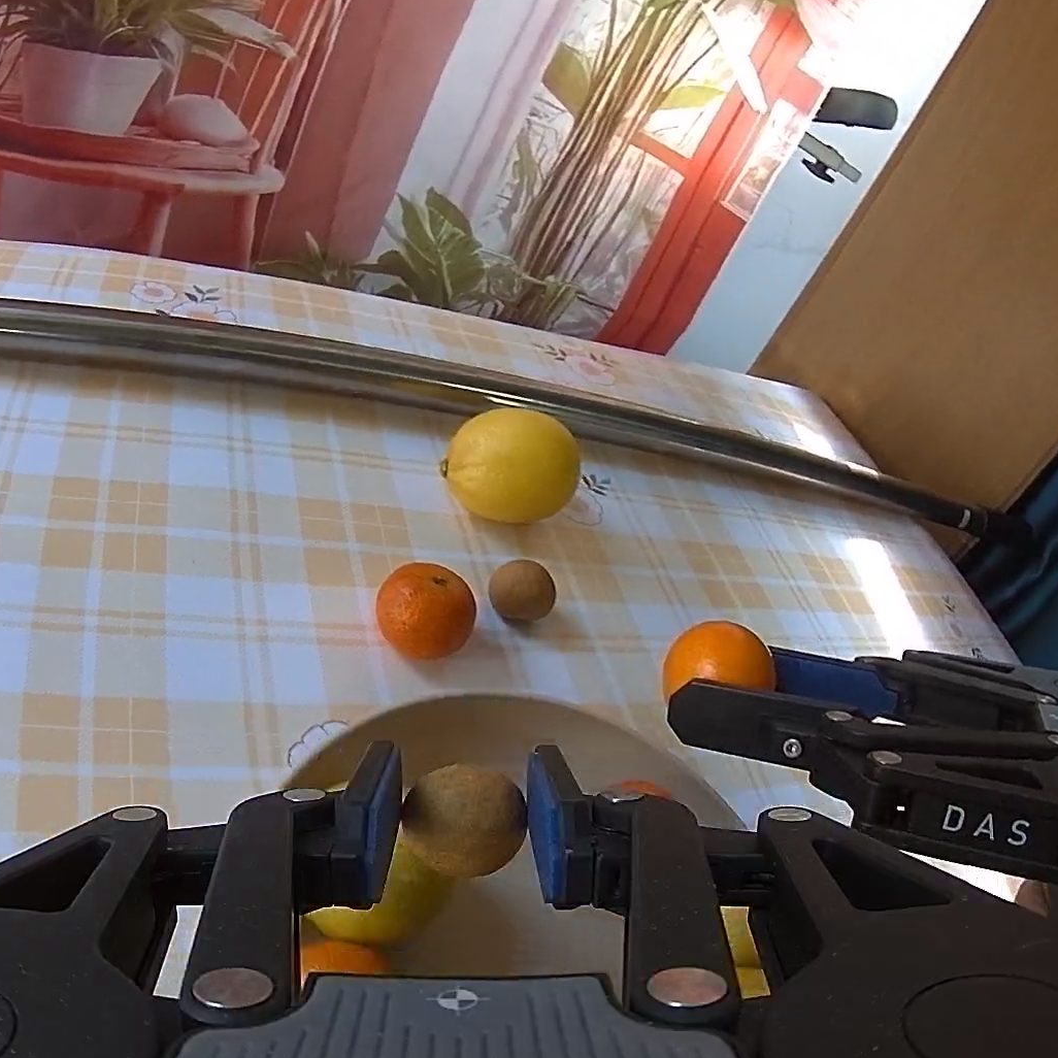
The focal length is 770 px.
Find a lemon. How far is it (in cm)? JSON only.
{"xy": [510, 464], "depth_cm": 33.3}
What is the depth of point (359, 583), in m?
0.307
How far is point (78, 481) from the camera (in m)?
0.285
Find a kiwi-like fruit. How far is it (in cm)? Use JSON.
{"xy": [464, 814], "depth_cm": 13.5}
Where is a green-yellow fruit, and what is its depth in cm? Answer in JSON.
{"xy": [412, 897], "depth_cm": 18.3}
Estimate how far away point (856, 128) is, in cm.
79.5
